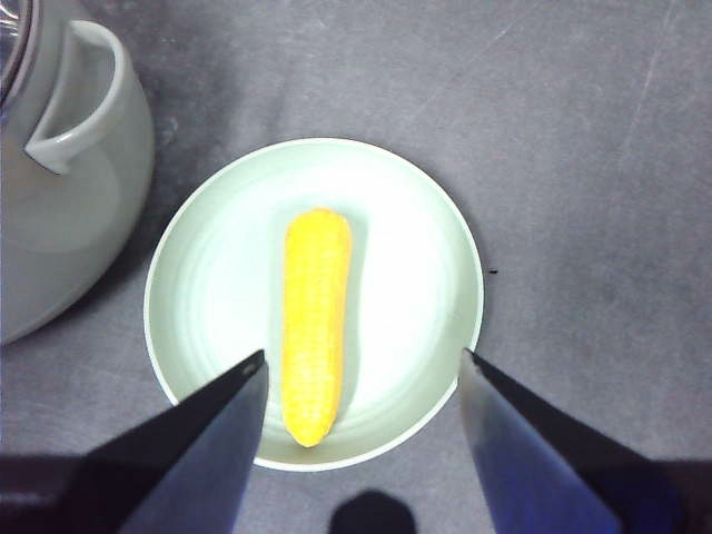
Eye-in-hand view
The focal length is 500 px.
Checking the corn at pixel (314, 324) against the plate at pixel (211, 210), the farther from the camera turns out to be the plate.
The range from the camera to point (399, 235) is 0.321 m.
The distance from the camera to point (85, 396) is 0.307 m.
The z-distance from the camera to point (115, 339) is 0.316 m.
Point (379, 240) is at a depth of 0.322 m.
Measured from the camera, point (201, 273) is 0.318 m away.
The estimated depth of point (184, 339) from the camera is 0.303 m.
